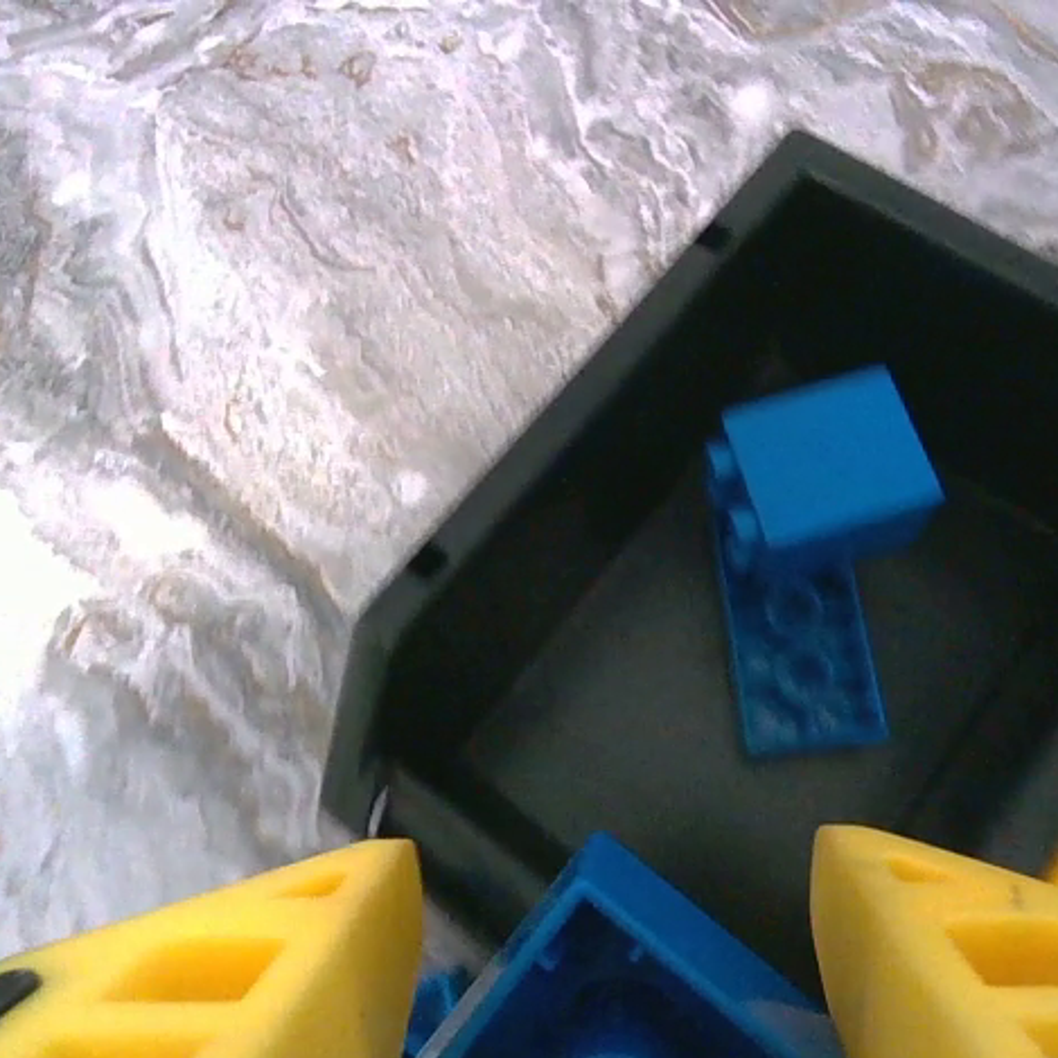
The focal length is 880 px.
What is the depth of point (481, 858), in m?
0.180
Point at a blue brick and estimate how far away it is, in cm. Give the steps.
Pixel: (820, 472)
Edges: (717, 507), (920, 446)
Size in the image = √((920 - 717)² + (507 - 446)²) = 212 px
Actual size ≈ 4.6 cm
Depth = focal length × actual size / size in the image = 880 × 4.6 / 212 = 19.1 cm
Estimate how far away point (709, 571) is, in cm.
23.9
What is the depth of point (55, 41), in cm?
33.3
